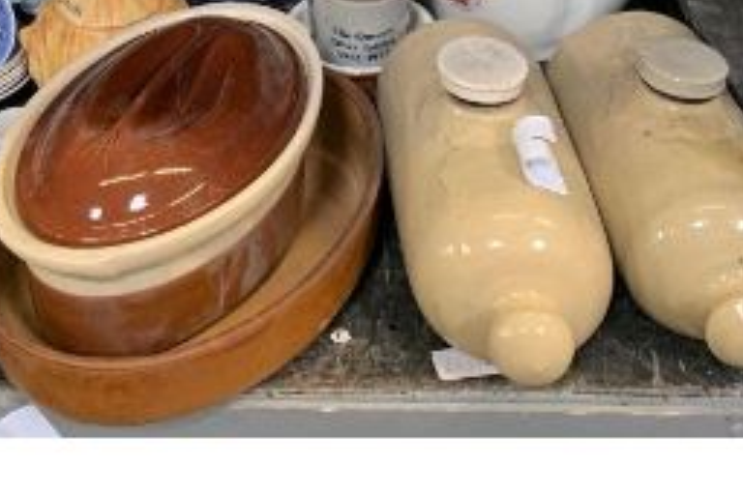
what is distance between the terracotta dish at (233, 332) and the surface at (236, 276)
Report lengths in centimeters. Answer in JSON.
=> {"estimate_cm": 4}
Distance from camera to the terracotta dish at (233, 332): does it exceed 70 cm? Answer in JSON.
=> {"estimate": true}
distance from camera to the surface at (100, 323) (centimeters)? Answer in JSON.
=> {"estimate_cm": 146}
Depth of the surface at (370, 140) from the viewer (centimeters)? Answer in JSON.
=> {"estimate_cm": 159}
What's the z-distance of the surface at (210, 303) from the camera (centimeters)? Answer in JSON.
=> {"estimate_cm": 147}
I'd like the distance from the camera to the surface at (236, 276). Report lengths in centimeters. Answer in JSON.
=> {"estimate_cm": 148}
